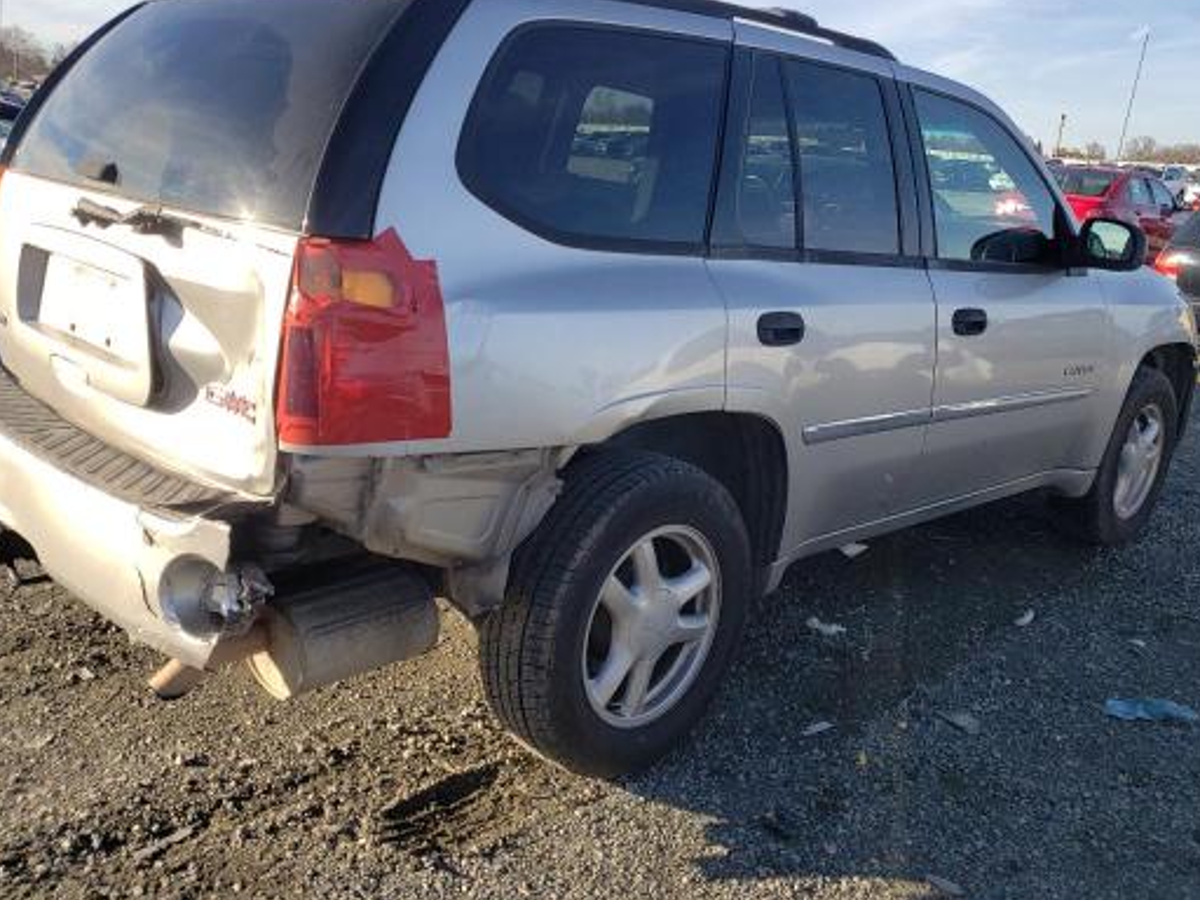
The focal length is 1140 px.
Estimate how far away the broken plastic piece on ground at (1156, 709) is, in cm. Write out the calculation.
Opposite edges: (1103, 709), (1198, 714)
True span: about 29.1 cm
Span in the image = sqrt((1198 - 1103)^2 + (714 - 709)^2) = 95 px
Distance from the camera = focal length * true span / span in the image = 1140 * 29.1 / 95 = 349.2 cm
